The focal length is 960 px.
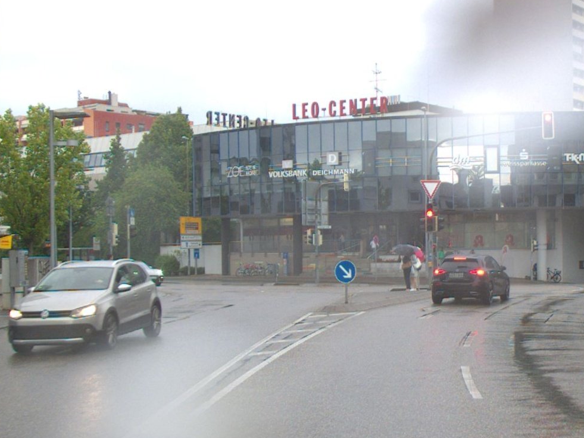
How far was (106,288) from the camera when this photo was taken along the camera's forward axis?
1747 cm

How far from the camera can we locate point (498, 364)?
13.6 m

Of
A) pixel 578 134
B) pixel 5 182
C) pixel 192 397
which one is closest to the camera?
pixel 192 397

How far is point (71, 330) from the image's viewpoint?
55.1 feet

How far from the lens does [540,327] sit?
2002 centimetres

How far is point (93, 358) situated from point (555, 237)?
218 feet

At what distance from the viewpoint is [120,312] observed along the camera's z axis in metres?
17.1

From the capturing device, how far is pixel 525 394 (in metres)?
10.7

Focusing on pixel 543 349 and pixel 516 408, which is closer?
pixel 516 408

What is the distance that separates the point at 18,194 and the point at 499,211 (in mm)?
41251

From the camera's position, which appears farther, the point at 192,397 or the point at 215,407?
the point at 192,397

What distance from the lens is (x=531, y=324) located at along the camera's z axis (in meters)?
20.8

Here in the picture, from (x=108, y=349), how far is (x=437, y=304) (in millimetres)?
12148

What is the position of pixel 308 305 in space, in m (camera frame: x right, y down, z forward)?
(0.46, 2.23, 26.07)

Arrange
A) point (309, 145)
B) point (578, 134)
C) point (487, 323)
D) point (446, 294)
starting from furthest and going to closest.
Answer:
point (578, 134) → point (446, 294) → point (309, 145) → point (487, 323)

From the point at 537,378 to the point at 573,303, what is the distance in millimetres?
16735

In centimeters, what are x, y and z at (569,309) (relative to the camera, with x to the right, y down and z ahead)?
(763, 236, 2582)

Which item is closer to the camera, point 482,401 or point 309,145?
point 482,401

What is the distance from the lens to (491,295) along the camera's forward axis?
91.7ft

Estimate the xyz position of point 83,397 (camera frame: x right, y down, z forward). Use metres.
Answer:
(-2.32, 1.90, 10.98)

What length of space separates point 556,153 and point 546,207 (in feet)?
16.0

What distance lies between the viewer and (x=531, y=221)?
253ft

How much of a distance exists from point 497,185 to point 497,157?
6.78 feet
